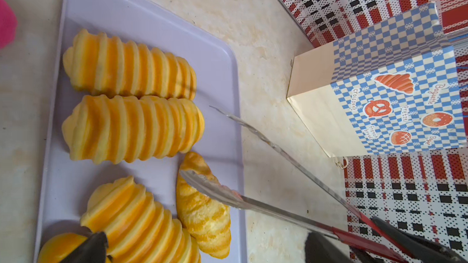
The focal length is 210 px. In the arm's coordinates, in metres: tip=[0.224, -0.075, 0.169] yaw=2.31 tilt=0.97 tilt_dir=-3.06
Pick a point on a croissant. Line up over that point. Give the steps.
Croissant: at (109, 66)
Where the gripper would land: (109, 215)
Gap right in the image ≈ -0.015 m
Gap up in the image ≈ 0.127 m
Image right, in the arm's axes = (cos(yaw), sin(yaw)) = (cos(2.31), sin(2.31)) = (-0.674, 0.739)
Image up, in the arm's axes = (-sin(yaw), cos(yaw)) = (-0.739, -0.674)
Move = gap right × image right + gap up × image up = -0.015 × (-0.674, 0.739) + 0.127 × (-0.739, -0.674) = (-0.084, -0.097) m
Target = tip + move = (0.224, -0.075) + (-0.084, -0.097) = (0.140, -0.172) m
Distance to move = √((-0.084)² + (-0.097)²) = 0.128 m
Lined up already (within 0.02 m)? 0.128 ≥ 0.02, so no
